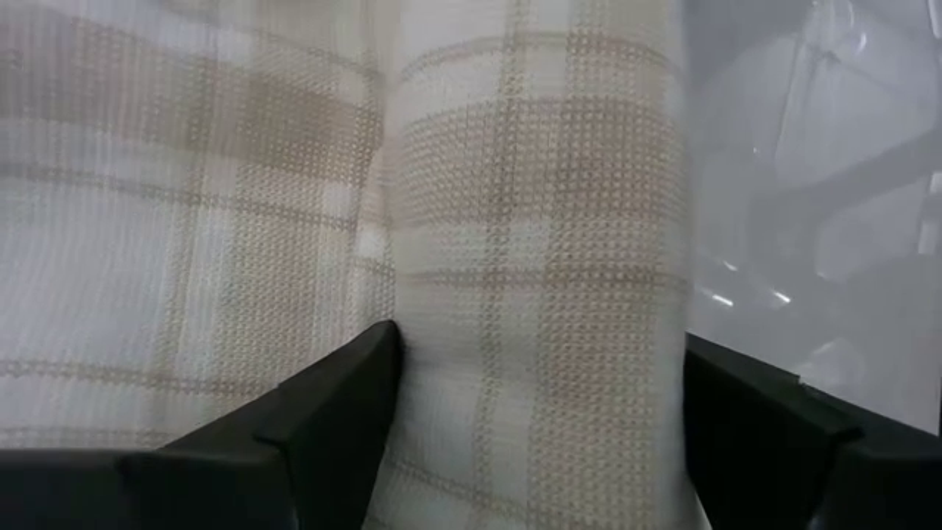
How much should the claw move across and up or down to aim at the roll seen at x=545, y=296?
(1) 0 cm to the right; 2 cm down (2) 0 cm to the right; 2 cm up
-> (2)
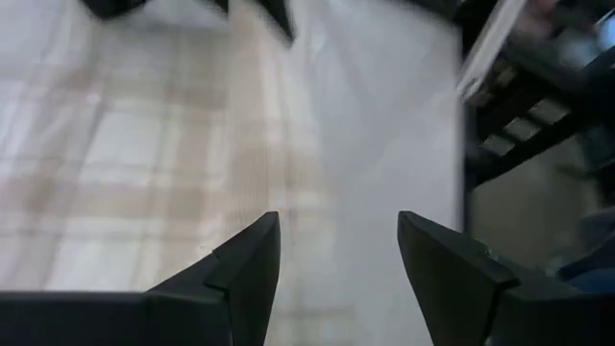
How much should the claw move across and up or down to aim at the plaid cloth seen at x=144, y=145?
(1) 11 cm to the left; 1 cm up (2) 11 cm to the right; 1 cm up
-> (1)
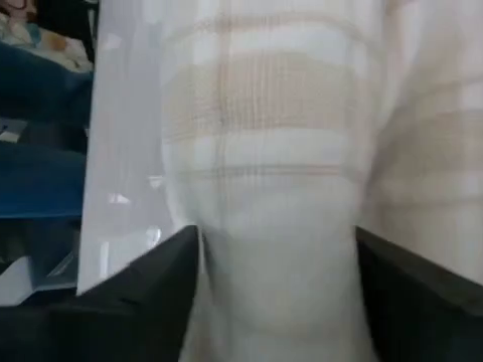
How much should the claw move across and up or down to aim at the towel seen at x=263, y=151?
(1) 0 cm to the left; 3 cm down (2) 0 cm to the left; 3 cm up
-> (2)
